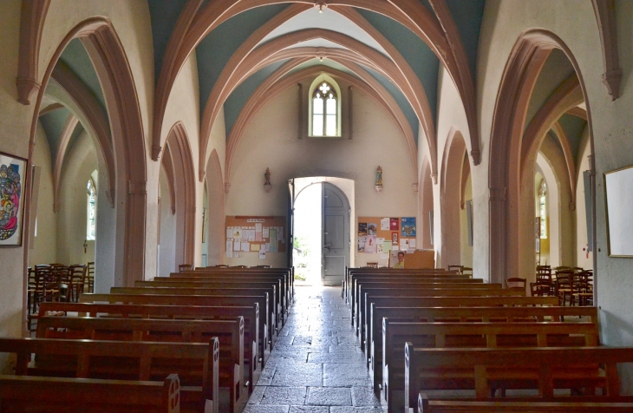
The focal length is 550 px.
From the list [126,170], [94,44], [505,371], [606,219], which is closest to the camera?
[505,371]

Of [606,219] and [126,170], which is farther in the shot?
[126,170]

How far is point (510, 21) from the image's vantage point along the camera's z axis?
8.21 meters

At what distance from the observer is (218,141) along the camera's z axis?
16062 millimetres

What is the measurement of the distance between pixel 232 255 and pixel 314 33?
741 cm

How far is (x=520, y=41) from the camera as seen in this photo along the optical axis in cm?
773

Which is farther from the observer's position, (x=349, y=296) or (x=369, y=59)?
(x=369, y=59)

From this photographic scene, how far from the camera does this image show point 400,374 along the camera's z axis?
4418mm

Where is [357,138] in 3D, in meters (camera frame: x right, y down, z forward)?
(1.33, -2.20, 17.67)

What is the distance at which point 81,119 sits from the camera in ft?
37.1

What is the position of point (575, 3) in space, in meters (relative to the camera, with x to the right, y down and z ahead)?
(2.73, -2.15, 5.77)

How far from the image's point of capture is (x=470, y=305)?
5.88 meters

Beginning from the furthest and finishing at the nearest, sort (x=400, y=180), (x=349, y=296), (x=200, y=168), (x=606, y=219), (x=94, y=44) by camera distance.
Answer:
(x=400, y=180) > (x=200, y=168) > (x=349, y=296) > (x=94, y=44) > (x=606, y=219)

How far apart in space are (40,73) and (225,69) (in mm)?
7316

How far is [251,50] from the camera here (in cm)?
1297

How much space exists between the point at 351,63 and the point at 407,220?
5173mm

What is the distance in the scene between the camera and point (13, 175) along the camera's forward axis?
5.26 metres

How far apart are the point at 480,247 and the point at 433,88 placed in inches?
203

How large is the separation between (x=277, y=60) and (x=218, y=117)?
2454mm

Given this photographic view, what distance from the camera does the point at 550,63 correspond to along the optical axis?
33.1ft

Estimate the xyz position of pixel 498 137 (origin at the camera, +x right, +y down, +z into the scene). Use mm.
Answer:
(3083, -1170, 9266)

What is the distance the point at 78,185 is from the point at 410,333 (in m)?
16.2

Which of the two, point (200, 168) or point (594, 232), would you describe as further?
point (200, 168)
